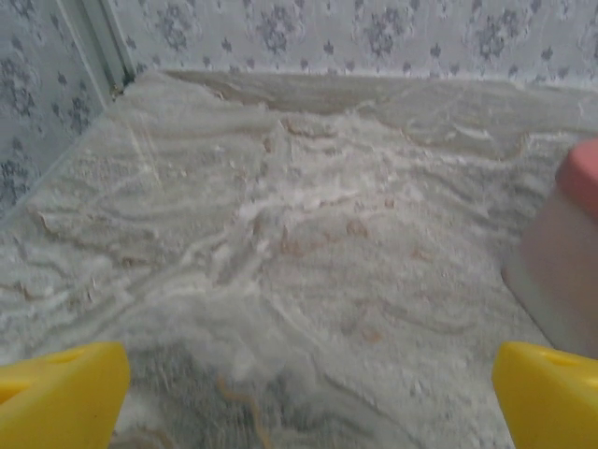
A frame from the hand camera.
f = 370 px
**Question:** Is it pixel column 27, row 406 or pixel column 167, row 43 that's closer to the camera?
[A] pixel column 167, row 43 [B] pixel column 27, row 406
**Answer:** [B]

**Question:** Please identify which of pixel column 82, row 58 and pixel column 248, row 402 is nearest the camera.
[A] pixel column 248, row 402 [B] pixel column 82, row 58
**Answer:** [A]

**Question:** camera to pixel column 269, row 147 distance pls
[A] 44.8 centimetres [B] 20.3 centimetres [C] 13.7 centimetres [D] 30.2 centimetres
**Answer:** [D]

